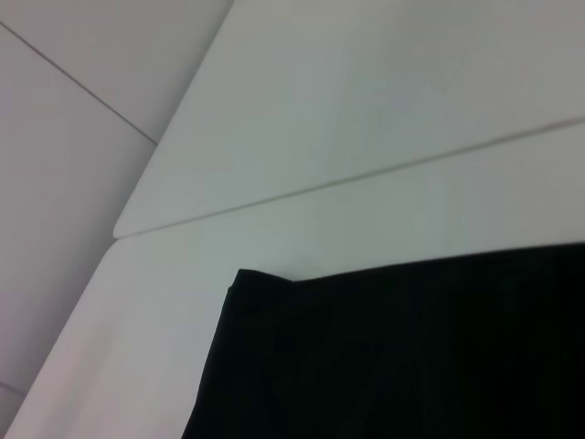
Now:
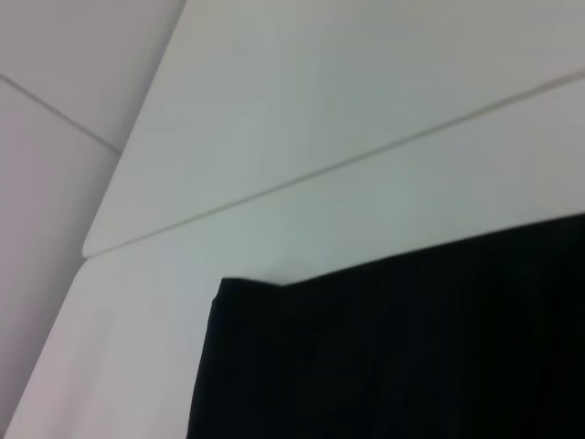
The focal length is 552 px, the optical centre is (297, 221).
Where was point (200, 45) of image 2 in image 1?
[241, 50]
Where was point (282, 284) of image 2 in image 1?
[293, 280]
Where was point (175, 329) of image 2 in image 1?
[192, 313]
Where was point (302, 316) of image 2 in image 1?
[307, 311]
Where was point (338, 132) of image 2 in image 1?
[359, 146]
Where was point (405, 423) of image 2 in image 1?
[387, 411]
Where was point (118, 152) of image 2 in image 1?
[155, 143]
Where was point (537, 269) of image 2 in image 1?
[516, 286]
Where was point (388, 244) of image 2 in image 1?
[391, 253]
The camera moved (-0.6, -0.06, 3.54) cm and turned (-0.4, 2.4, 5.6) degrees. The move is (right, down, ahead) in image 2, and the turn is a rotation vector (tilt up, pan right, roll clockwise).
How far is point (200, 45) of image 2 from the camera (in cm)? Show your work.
Match in image 1: (241, 50)
Lens distortion: small
Corrected for the turn = (241, 50) rotated by (0.4, -2.4, -5.6) degrees = (201, 52)
Shift in y = 52 - 45 = 7 px, too small to triangulate
Depth by eye ≈ 77.3 cm
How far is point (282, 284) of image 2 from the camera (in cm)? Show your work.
Match in image 1: (293, 280)
Lens distortion: small
Corrected for the turn = (293, 280) rotated by (0.4, -2.4, -5.6) degrees = (275, 277)
Shift in x = 275 - 282 = -7 px, too small to triangulate
Depth by eye ≈ 38.8 cm
